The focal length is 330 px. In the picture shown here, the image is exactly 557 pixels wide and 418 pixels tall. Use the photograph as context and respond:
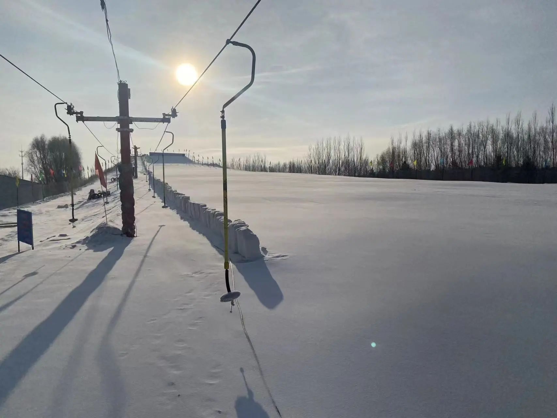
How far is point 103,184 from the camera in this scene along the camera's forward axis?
1077 centimetres

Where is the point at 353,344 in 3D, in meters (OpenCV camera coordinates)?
(0.75, 1.35, 3.30)

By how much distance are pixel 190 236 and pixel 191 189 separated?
20959mm

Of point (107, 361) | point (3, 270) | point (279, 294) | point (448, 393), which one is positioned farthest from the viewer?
point (3, 270)

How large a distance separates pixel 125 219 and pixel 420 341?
7809mm

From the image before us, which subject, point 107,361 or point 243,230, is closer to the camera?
point 107,361

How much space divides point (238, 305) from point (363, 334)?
163 centimetres

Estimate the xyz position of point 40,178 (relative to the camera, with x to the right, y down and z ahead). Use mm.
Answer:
(-50398, -6386, 69875)

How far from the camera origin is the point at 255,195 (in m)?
20.5

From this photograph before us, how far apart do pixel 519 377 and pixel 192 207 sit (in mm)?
10437

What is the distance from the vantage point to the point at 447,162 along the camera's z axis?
6341cm

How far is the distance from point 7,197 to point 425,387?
127 feet

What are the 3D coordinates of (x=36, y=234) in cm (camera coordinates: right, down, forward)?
(-1024, 110, 1395)

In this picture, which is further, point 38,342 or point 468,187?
point 468,187

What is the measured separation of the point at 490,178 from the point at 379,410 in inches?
2163

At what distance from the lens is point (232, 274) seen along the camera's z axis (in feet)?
17.8

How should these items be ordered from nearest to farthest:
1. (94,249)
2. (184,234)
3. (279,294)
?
1. (279,294)
2. (94,249)
3. (184,234)

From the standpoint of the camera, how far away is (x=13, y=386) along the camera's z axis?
2.77m

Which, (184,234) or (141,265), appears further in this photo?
(184,234)

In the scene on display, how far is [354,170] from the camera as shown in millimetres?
79250

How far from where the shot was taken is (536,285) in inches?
179

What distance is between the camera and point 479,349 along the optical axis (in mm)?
3152

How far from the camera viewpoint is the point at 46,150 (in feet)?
228
